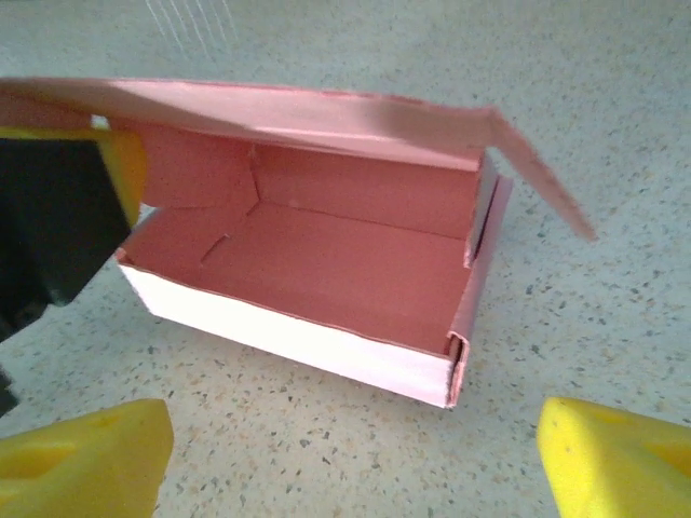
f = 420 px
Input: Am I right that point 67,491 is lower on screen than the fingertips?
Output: yes
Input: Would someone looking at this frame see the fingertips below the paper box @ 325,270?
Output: yes
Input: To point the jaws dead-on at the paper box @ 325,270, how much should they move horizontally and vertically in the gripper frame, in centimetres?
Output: 1.3 cm to the left, then 3.0 cm down
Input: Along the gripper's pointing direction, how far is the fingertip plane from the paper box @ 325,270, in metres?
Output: 0.131 m
